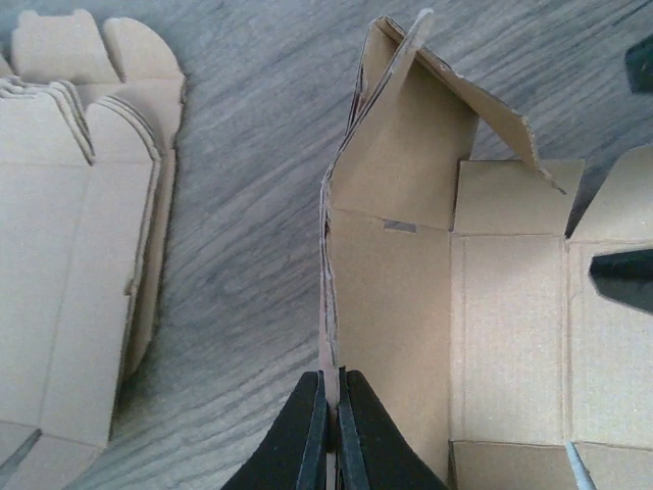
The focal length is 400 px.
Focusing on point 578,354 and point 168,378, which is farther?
point 168,378

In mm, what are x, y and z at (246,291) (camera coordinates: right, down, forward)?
(-52, 27, 248)

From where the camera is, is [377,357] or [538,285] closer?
[377,357]

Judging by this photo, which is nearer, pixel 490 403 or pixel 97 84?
pixel 490 403

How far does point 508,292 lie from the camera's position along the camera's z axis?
202 mm

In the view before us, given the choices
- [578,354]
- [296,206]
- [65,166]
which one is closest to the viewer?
[578,354]

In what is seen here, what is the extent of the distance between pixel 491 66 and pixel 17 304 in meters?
0.335

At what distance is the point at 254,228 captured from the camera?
0.252 metres

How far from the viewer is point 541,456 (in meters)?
0.190

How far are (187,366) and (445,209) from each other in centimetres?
18.4

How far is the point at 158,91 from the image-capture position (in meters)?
0.272

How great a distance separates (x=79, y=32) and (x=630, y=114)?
0.348 meters

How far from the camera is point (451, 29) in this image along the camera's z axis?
23.5 centimetres

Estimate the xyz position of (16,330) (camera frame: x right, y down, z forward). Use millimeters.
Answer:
(-207, 54, 261)

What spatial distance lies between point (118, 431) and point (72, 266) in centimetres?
11.2

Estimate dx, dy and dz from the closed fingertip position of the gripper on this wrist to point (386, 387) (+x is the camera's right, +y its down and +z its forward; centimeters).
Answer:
(2.2, 2.1, 6.4)

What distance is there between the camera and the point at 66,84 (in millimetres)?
263

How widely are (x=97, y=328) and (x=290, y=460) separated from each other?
238 millimetres

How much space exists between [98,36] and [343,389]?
0.306 metres

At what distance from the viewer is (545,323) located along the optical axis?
19.7 centimetres

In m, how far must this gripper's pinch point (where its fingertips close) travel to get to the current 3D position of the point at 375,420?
0.029

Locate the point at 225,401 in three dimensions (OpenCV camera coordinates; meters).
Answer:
(-0.064, 0.094, 0.244)

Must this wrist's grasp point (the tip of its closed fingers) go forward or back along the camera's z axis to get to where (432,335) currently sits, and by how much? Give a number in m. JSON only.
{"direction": "forward", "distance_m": 0.096}

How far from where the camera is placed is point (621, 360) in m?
0.186

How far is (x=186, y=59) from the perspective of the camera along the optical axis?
279 mm

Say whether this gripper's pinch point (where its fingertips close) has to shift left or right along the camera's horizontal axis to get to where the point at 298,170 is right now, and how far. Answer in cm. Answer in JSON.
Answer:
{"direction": "left", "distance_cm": 2.1}

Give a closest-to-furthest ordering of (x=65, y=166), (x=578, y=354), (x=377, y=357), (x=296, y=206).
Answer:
(x=377, y=357), (x=578, y=354), (x=296, y=206), (x=65, y=166)
